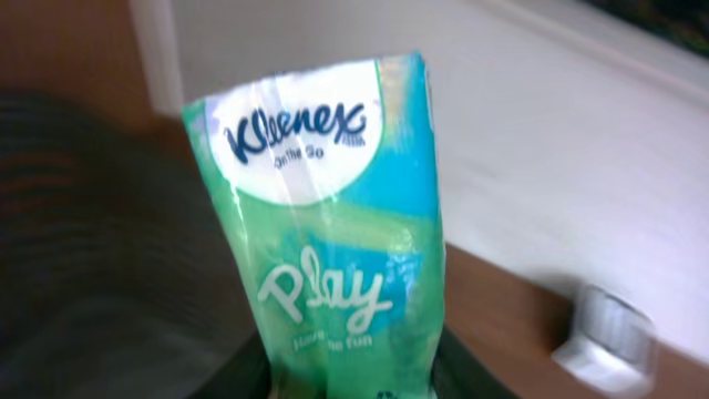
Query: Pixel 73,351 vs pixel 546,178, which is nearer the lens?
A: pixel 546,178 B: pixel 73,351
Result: B
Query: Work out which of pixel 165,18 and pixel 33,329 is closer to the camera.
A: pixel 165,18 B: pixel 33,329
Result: B
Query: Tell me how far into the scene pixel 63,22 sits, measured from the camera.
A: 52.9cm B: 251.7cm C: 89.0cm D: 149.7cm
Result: A
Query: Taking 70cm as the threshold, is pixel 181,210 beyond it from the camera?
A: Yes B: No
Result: B
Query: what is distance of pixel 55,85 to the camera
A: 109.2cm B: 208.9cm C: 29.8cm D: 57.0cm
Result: D
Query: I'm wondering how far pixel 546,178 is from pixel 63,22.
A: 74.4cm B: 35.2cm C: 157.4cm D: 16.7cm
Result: A
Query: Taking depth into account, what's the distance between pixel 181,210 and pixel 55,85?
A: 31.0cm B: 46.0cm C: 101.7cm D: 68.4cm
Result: A
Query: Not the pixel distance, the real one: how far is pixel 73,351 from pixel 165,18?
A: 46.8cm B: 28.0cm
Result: A
